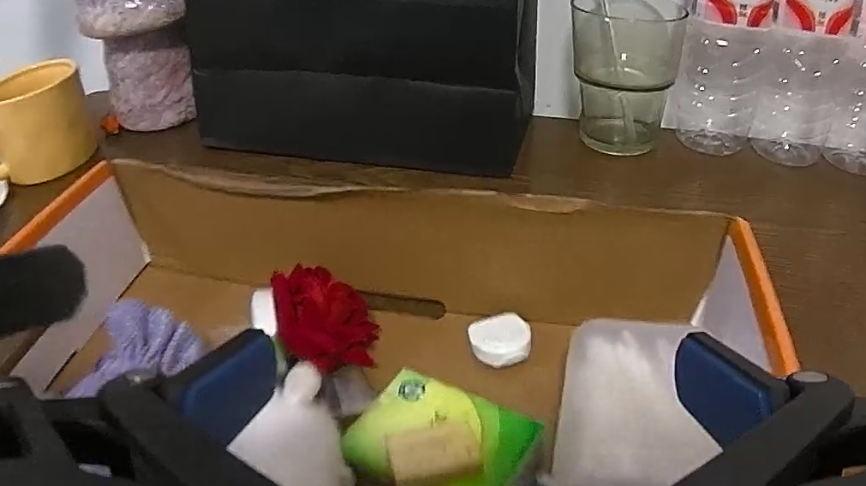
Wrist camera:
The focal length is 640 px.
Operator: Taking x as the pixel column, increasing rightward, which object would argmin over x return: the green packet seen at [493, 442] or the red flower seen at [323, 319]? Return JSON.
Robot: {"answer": "the red flower"}
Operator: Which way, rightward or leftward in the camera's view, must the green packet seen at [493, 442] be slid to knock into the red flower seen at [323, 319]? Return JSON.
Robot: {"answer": "leftward"}
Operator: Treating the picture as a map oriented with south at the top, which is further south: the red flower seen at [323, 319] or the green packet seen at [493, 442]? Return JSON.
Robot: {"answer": "the red flower"}
